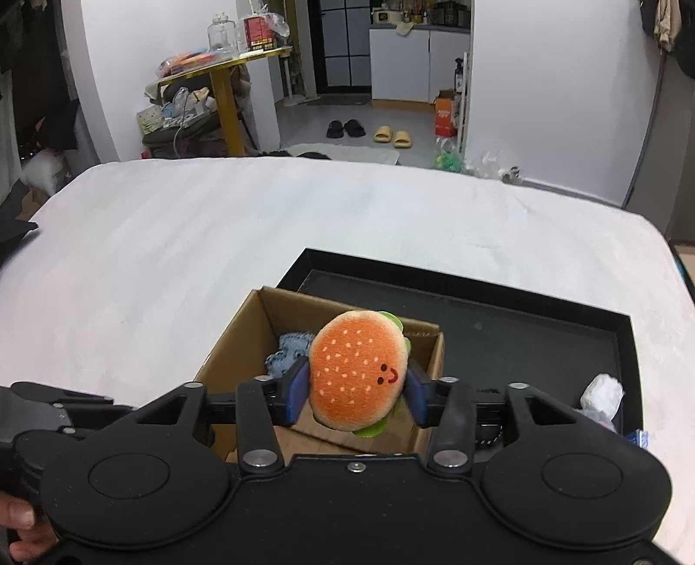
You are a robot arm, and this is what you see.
**Question:** For this photo, is the surface at 380,466 or the surface at 427,91 closer to the camera?
**Answer:** Of the surface at 380,466 and the surface at 427,91, the one in front from the camera's view is the surface at 380,466.

**Question:** how much farther is the surface at 115,178 compared to the surface at 511,264
(in millimeters)
**Answer:** Subtracting the depth of the surface at 511,264 from that of the surface at 115,178 gives 360 mm.

**Question:** I wonder if the surface at 112,216 is further away from the camera than the surface at 538,174.
**Answer:** No.

